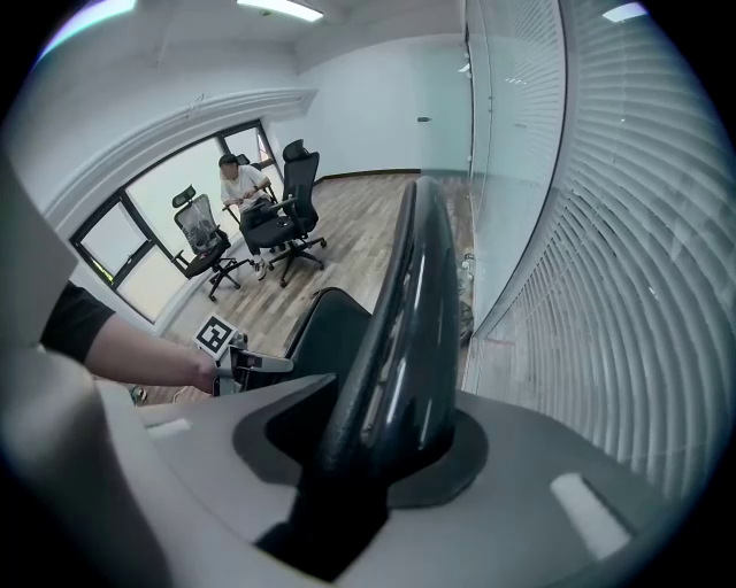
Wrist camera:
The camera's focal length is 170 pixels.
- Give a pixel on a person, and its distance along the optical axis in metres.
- (x=242, y=184), 1.51 m
